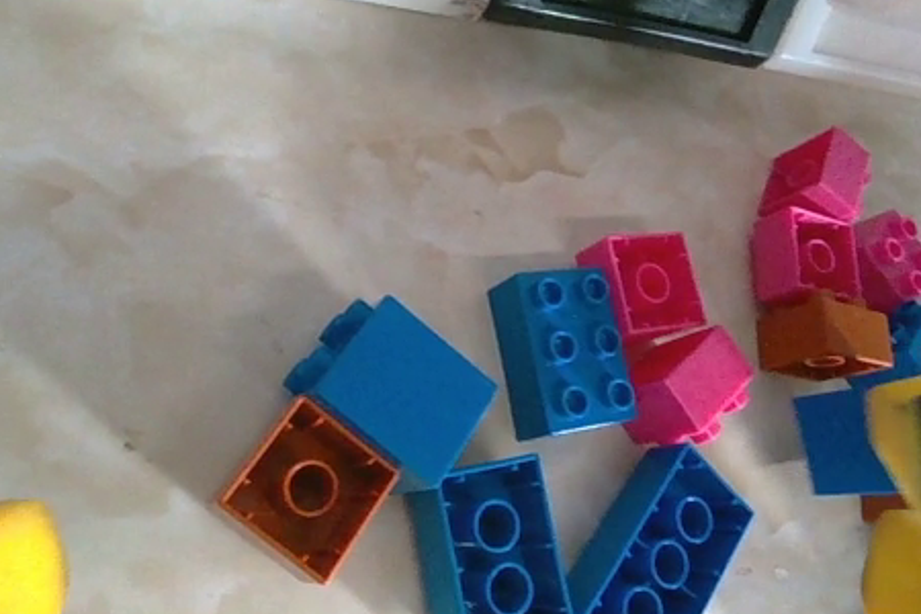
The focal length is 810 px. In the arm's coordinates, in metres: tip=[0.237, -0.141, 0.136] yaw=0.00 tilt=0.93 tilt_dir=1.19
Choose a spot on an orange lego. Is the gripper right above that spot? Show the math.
Orange lego: at (314, 484)
Spot straight below the gripper: (233, 563)
Error right in the image ≈ 0.014 m
Error up in the image ≈ 0.018 m
Image right, in the arm's axes = (cos(yaw), sin(yaw)) = (cos(0.00), sin(0.00)) = (1.000, 0.000)
Image up, in the arm's axes = (-sin(yaw), cos(yaw)) = (0.000, 1.000)
Move = error right · image right + error up · image up = 0.014 · (1.000, 0.000) + 0.018 · (0.000, 1.000) = (0.014, 0.018) m
New position = tip + move = (0.237, -0.141) + (0.014, 0.018) = (0.251, -0.123) m
Length of the move = √(0.014² + 0.018²) = 0.023 m
Lined up (within 0.02 m)? 0.023 ≥ 0.02, so no
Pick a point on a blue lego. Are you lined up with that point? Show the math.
Blue lego: at (385, 375)
Spot straight below the gripper: (233, 563)
Error right in the image ≈ 0.026 m
Error up in the image ≈ 0.043 m
Image right, in the arm's axes = (cos(yaw), sin(yaw)) = (cos(0.00), sin(0.00)) = (1.000, 0.000)
Image up, in the arm's axes = (-sin(yaw), cos(yaw)) = (0.000, 1.000)
Move = error right · image right + error up · image up = 0.026 · (1.000, 0.000) + 0.043 · (0.000, 1.000) = (0.026, 0.043) m
New position = tip + move = (0.237, -0.141) + (0.026, 0.043) = (0.263, -0.098) m
Length of the move = √(0.026² + 0.043²) = 0.050 m
Lined up (within 0.02 m)? 0.050 ≥ 0.02, so no
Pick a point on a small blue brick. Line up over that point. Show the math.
Small blue brick: at (846, 463)
Spot straight below the gripper: (233, 563)
Error right in the image ≈ 0.192 m
Error up in the image ≈ 0.032 m
Image right, in the arm's axes = (cos(yaw), sin(yaw)) = (cos(0.00), sin(0.00)) = (1.000, 0.000)
Image up, in the arm's axes = (-sin(yaw), cos(yaw)) = (0.000, 1.000)
Move = error right · image right + error up · image up = 0.192 · (1.000, 0.000) + 0.032 · (0.000, 1.000) = (0.192, 0.032) m
New position = tip + move = (0.237, -0.141) + (0.192, 0.032) = (0.429, -0.109) m
Length of the move = √(0.192² + 0.032²) = 0.195 m
Lined up already (within 0.02 m)? 0.195 ≥ 0.02, so no
